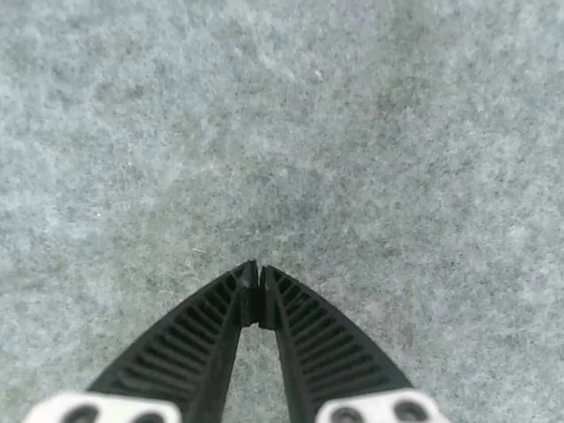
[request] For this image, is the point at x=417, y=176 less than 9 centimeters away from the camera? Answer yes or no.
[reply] no
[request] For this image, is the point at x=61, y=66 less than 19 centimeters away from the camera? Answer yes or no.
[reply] yes
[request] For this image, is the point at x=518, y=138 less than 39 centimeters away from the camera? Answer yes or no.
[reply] yes
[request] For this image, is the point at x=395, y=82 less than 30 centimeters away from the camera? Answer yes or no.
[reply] yes
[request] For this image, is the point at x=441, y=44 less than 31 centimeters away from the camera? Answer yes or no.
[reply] yes
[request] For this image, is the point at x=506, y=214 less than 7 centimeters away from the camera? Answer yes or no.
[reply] no
